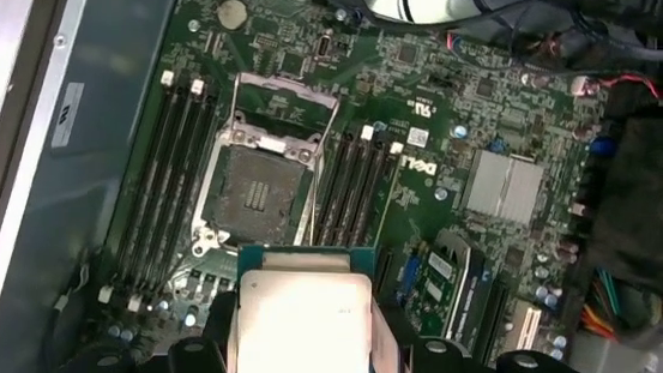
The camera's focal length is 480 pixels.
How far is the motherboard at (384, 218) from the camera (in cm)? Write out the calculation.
True size: about 31.1 cm
Endpoints: (133, 151), (569, 268)
Apparent size = sqrt((569 - 133)^2 + (268 - 151)^2) = 451 px
Distance = focal length * true size / apparent size = 480 * 31.1 / 451 = 33.1 cm
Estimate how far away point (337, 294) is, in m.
0.15
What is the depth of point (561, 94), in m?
0.33
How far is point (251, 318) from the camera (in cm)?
15.2
